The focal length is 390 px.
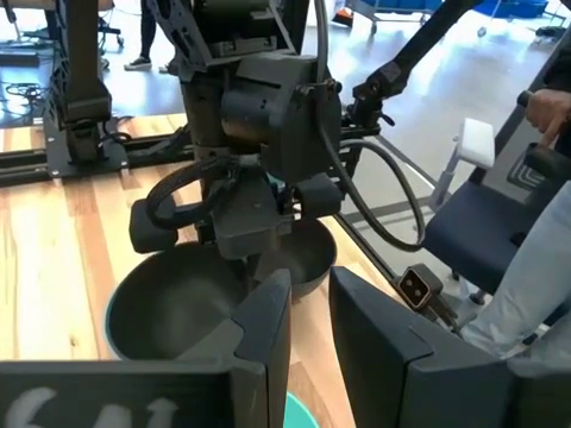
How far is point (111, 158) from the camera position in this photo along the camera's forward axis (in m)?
0.667

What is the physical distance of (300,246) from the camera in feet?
1.741

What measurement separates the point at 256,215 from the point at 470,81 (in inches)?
172.60

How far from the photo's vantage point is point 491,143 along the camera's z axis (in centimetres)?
112.0

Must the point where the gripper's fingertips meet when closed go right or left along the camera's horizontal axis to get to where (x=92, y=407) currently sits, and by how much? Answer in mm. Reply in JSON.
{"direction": "left", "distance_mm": 25}

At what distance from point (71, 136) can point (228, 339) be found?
65.5cm

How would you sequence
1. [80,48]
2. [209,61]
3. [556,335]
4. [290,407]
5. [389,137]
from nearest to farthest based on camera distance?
[209,61] → [290,407] → [80,48] → [556,335] → [389,137]

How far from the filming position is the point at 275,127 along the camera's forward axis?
0.228 meters

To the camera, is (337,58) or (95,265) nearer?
(95,265)

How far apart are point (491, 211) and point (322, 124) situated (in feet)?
4.170

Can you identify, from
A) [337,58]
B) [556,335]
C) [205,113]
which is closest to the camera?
[205,113]

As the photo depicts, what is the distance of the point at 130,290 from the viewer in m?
0.396

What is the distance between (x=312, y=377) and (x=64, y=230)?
408mm

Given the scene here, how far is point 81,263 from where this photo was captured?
51.5 centimetres

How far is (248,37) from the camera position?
0.272 m

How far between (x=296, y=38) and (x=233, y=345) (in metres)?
0.696

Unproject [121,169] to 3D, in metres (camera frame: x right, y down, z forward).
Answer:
(-0.288, -0.078, 0.668)

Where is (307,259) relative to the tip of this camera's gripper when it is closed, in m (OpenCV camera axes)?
(0.023, 0.041, 0.410)

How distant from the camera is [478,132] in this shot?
114.7 centimetres

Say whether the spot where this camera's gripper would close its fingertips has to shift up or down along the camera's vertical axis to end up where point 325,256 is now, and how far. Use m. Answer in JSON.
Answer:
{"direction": "down", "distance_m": 0.036}

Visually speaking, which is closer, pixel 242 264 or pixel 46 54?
pixel 242 264

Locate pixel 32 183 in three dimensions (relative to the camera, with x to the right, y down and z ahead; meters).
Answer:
(-0.419, -0.050, 0.620)

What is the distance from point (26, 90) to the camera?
2.094 metres

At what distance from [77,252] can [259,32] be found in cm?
41.5

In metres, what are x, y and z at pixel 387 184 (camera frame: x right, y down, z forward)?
(0.607, -0.174, 2.335)

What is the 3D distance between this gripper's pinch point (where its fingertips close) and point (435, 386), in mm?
61

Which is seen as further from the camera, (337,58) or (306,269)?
(337,58)
